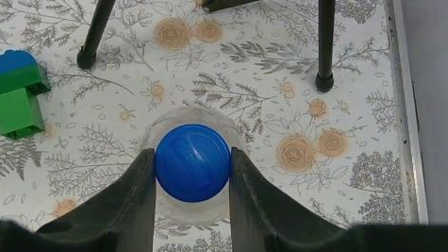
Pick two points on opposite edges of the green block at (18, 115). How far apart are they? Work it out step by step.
Physical size ≈ 4.5 cm
Endpoints: (12, 91), (24, 136)
Size in pixels = sqrt((24 - 12)^2 + (136 - 91)^2) = 47 px
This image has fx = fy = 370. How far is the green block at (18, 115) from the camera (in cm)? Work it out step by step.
Distance = focal length * physical size / size in pixels = 370 * 4.5 / 47 = 35.4 cm
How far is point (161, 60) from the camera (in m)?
0.396
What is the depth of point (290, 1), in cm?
42.2
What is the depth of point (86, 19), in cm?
40.2
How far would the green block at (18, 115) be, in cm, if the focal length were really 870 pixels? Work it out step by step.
Distance = focal length * physical size / size in pixels = 870 * 4.5 / 47 = 83.3 cm
